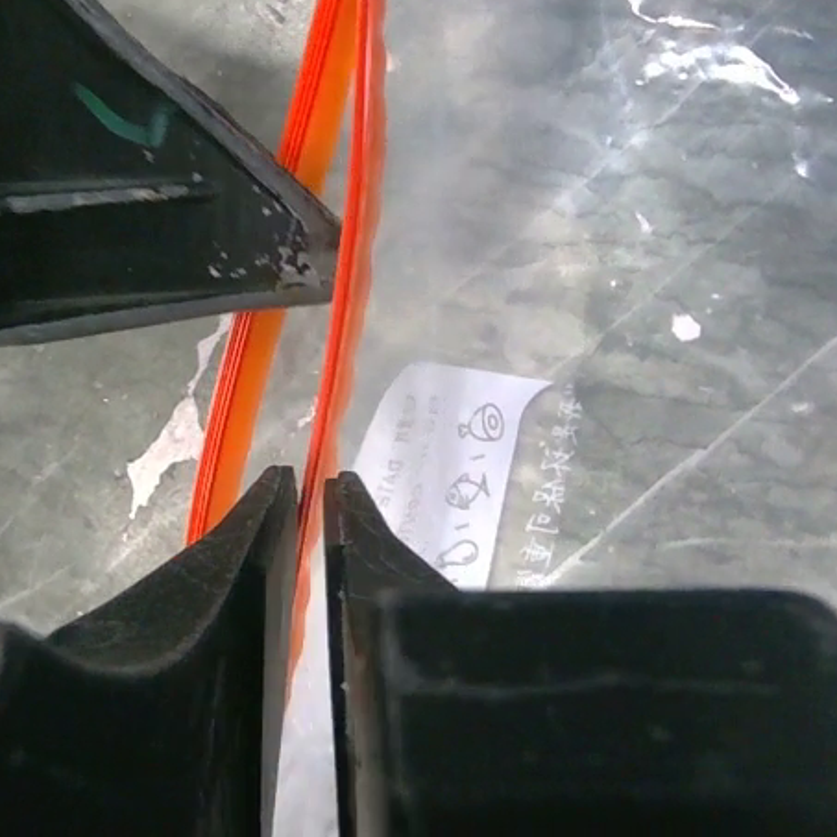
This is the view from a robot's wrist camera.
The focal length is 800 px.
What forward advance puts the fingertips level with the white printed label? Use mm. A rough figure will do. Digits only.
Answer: 50
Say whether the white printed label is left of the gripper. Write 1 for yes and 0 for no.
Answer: 0
